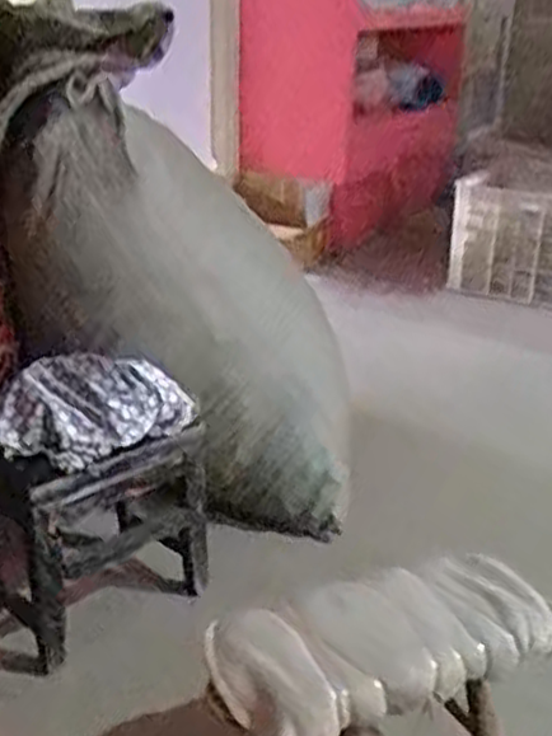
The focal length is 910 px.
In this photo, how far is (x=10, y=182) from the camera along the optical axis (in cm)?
125.7

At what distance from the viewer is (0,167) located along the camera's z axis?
1252 mm

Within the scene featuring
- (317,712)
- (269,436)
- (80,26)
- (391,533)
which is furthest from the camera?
(391,533)

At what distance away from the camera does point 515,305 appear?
268.4 cm

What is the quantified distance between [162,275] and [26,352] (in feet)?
0.76

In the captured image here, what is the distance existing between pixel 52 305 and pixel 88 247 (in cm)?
10.8

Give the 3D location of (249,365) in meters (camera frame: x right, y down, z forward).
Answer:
(-0.042, -0.003, 1.485)

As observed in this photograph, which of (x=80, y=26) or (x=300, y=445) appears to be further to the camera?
(x=300, y=445)

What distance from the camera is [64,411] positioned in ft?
3.88

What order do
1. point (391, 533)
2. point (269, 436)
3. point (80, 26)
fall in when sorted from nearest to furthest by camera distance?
point (80, 26)
point (269, 436)
point (391, 533)

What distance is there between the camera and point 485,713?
0.95 meters

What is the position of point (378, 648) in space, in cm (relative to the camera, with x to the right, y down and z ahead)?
(10.2, 28.0, 88.4)

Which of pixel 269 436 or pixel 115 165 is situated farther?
pixel 269 436

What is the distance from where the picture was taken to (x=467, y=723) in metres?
0.97

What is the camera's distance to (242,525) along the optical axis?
1.47 metres

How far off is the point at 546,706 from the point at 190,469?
58.3 cm

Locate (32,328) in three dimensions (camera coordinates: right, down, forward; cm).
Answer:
(-35.7, -5.7, 133.8)

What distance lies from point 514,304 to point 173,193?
1.61 m

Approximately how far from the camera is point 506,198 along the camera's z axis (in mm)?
2751

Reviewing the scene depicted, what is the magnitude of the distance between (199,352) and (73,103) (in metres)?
0.42

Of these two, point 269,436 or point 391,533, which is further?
point 391,533

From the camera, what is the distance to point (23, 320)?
133.9cm

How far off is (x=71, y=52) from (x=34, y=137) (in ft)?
0.39
